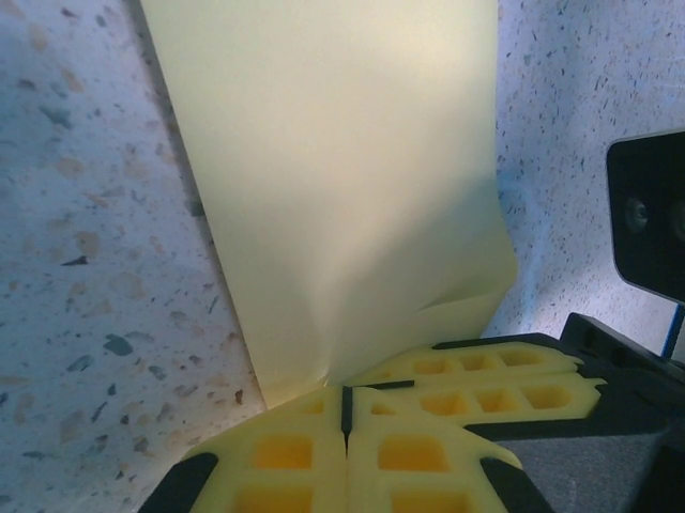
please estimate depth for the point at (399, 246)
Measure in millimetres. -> 112 millimetres from the camera.
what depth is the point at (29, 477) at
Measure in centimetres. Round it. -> Its depth is about 7 centimetres.
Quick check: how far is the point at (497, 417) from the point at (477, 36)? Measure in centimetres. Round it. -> About 10 centimetres.
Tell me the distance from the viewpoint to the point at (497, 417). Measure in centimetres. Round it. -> About 9 centimetres from the camera.
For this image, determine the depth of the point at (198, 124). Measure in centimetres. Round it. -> About 7 centimetres.
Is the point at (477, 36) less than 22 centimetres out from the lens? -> yes
